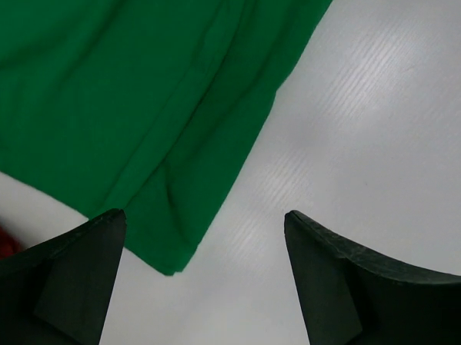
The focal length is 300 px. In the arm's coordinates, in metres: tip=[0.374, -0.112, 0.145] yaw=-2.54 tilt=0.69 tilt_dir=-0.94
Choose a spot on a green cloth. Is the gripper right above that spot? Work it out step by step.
Green cloth: pixel (128, 101)
Spot straight below the gripper: (213, 171)
Offset right in the image: about -0.073 m
Offset up in the image: about 0.063 m
Image right, in the arm's axes = (cos(yaw), sin(yaw)) = (cos(-2.54), sin(-2.54)) = (-0.824, -0.566)
Image up, in the arm's axes = (-sin(yaw), cos(yaw)) = (0.566, -0.824)
Move = offset right * image right + offset up * image up = -0.073 * (-0.824, -0.566) + 0.063 * (0.566, -0.824) = (0.096, -0.011) m
Target = tip + move = (0.374, -0.112) + (0.096, -0.011) = (0.470, -0.123) m
Length of the move = sqrt(0.096^2 + (-0.011)^2) = 0.097 m
Lined up (within 0.02 m)? 0.097 >= 0.02, so no
